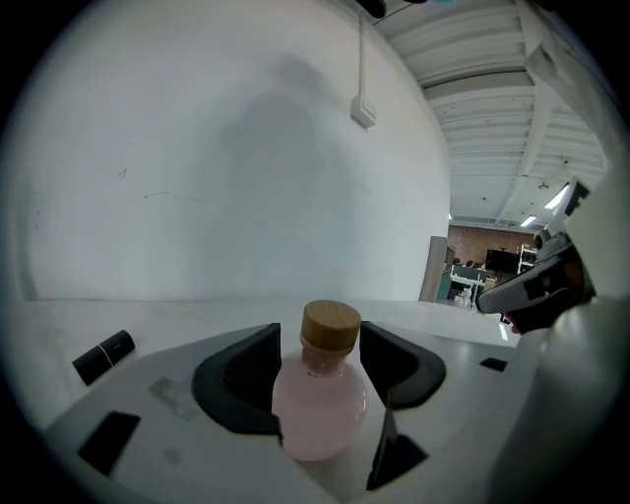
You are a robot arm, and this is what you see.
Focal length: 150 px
Depth of pixel (348, 348) from the viewer in cm? Leave out the unit.
6.9
how much farther is pixel (388, 157) compared to pixel (302, 267)
Give it in cm. Leave out the unit.
15.2
Pixel (212, 314) is how far from the camera in cm? Leave out the unit.
19.5
How far is pixel (245, 156) from pixel (355, 216) in cm? Leave out the unit.
32.4
Identify the one closer to the camera: pixel (245, 156) or pixel (375, 233).
pixel (245, 156)
